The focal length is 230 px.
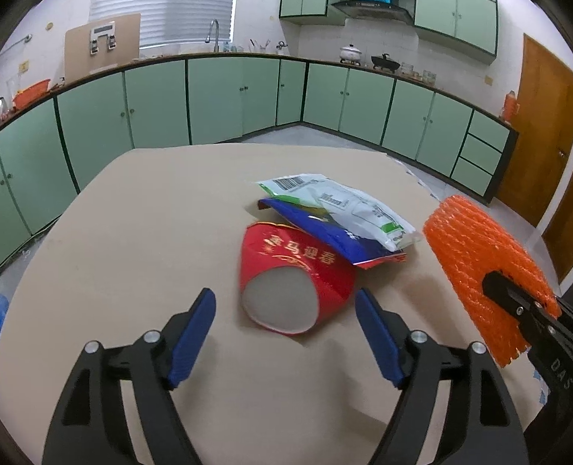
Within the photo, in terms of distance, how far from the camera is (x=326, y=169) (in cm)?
32.6

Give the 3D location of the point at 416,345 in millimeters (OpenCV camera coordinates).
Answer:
(47, 41, 65)

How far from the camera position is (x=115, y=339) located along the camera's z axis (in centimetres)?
11.7

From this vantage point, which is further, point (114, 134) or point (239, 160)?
point (114, 134)

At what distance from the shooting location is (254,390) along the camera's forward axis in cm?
11.0

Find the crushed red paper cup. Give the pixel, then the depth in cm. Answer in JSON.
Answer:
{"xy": [294, 277], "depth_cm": 13.2}

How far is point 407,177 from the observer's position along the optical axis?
0.34 m

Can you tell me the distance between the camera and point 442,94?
1.30 meters

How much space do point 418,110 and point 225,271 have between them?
6.902ft

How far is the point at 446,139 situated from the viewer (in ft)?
4.88

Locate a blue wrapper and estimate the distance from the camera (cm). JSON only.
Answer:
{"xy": [333, 236], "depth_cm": 15.9}

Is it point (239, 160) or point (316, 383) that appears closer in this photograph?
point (316, 383)

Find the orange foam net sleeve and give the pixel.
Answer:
[478,258]

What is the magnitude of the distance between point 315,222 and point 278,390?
122 millimetres

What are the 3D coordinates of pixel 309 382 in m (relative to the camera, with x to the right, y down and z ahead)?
(0.014, 0.091, 0.116)

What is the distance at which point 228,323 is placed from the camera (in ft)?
0.47

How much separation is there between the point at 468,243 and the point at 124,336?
0.25m

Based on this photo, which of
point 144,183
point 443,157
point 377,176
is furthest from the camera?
point 443,157

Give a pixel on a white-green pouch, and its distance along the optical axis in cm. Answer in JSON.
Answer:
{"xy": [344, 206], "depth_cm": 17.4}

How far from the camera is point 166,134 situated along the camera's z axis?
1.28 metres

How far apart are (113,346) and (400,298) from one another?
0.23m
